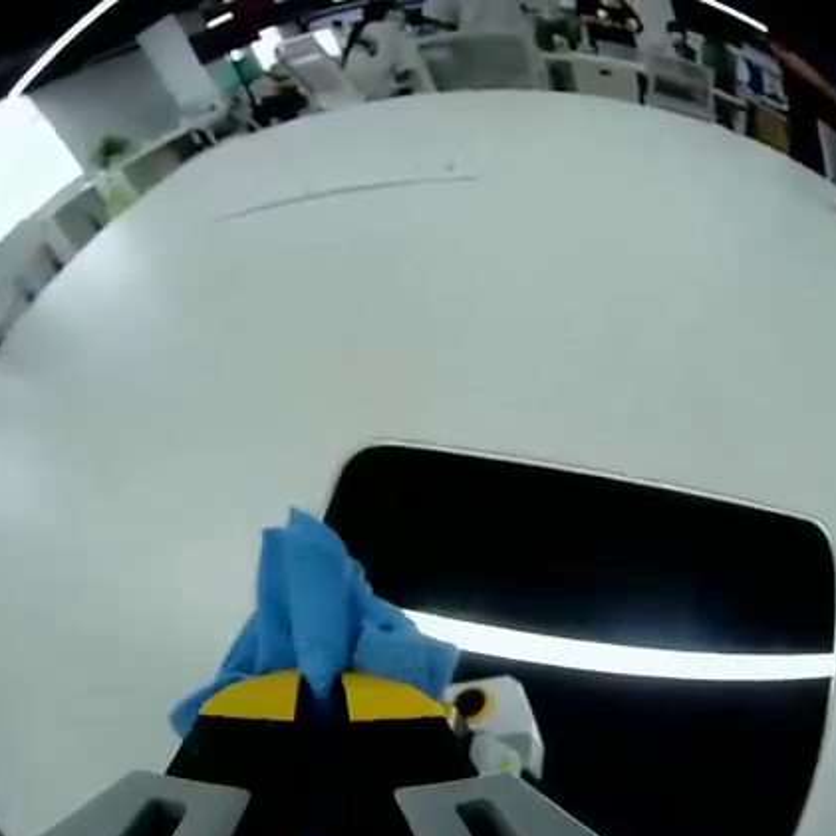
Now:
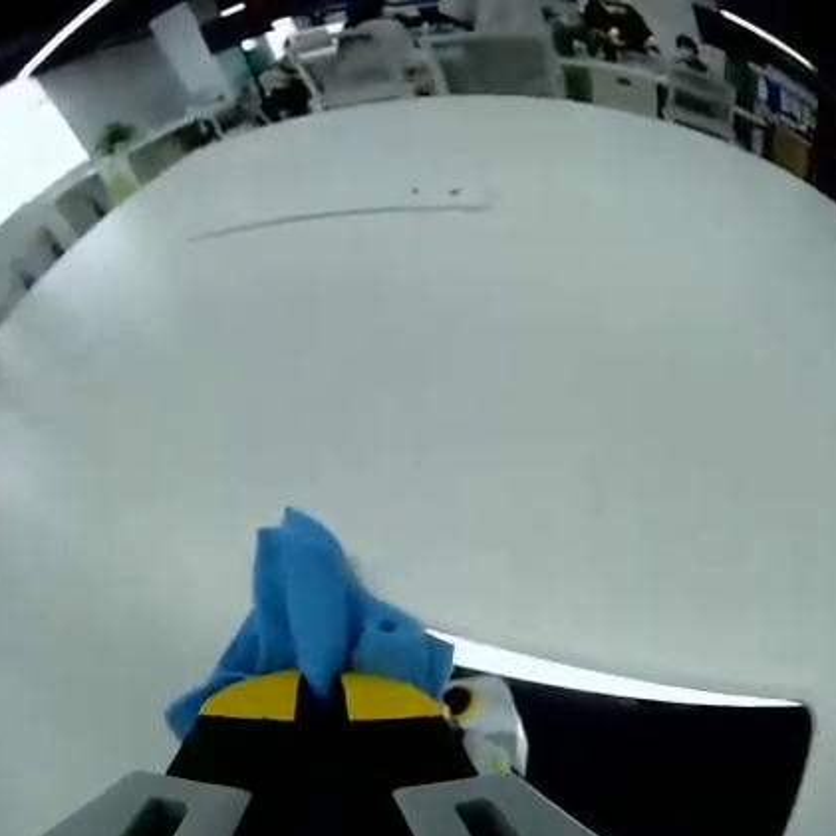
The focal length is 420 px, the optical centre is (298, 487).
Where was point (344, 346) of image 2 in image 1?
[363, 287]
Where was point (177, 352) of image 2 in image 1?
[214, 307]
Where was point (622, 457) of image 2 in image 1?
[600, 345]
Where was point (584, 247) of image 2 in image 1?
[558, 208]
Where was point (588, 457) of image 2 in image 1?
[571, 346]
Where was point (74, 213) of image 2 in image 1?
[72, 228]
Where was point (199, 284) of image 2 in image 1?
[226, 258]
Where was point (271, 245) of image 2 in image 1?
[288, 223]
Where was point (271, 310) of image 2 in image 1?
[296, 269]
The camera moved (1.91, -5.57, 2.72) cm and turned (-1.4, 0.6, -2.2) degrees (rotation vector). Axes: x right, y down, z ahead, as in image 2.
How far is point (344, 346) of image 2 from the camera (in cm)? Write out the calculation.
Same point in image 1: (363, 287)
Lens distortion: too large to triangulate
Depth by eye ≈ 21.1 cm
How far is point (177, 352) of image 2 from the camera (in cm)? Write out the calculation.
Same point in image 1: (214, 307)
Lens distortion: too large to triangulate
Depth by eye ≈ 26.5 cm
